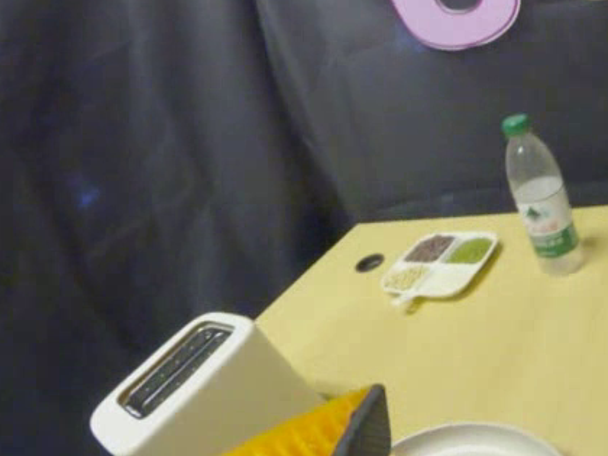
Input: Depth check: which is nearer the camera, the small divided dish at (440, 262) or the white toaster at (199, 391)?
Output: The white toaster.
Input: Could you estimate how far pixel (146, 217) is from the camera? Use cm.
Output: Around 101 cm.
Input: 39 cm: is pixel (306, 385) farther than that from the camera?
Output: Yes.
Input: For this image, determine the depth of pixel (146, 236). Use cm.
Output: Around 101 cm.
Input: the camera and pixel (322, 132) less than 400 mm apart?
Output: No.
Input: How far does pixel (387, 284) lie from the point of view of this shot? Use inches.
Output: Around 27 in.
